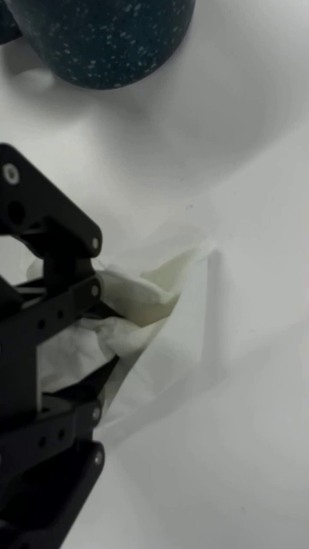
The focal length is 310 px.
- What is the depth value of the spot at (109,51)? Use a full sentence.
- Measured from the camera, the spot at (109,51) is 146 mm away.
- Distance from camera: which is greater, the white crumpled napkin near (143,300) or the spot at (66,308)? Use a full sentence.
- Between the white crumpled napkin near (143,300) and the spot at (66,308), the more distant from the lens is the white crumpled napkin near (143,300).
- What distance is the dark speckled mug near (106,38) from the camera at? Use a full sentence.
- The image puts the dark speckled mug near (106,38) at a depth of 139 mm.
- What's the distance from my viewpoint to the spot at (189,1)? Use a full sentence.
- The spot at (189,1) appears at a camera distance of 154 mm.
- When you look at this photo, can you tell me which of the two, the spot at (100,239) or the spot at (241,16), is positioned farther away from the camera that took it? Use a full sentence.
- In terms of distance to the camera, between the spot at (100,239) and the spot at (241,16) the larger belongs to the spot at (241,16).
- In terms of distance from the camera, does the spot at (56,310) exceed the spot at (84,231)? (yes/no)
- no
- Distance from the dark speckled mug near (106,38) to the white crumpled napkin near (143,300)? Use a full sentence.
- The white crumpled napkin near (143,300) and the dark speckled mug near (106,38) are 121 mm apart.
